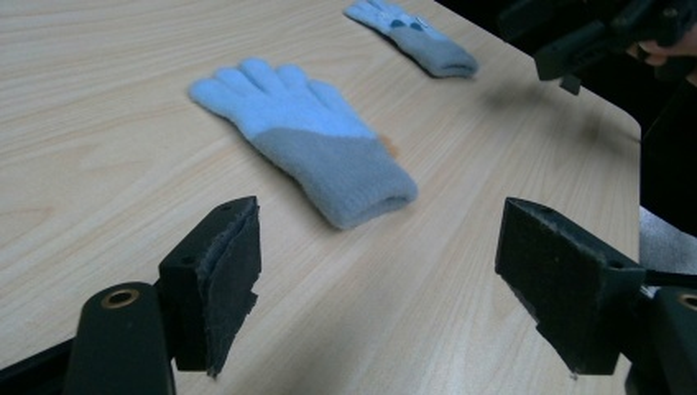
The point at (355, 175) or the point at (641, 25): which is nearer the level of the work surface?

The point at (355, 175).

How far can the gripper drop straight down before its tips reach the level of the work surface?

About 5.0 cm.

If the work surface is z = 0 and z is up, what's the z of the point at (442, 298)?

About 0.0 cm.

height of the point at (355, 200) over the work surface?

About 1.8 cm.

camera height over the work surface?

About 13.4 cm.

